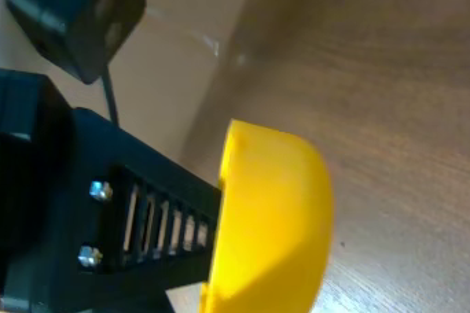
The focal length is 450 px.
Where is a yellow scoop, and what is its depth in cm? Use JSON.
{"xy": [260, 288], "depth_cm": 10.9}
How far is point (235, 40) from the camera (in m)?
0.747
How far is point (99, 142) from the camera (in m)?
0.141
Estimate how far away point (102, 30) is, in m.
0.162
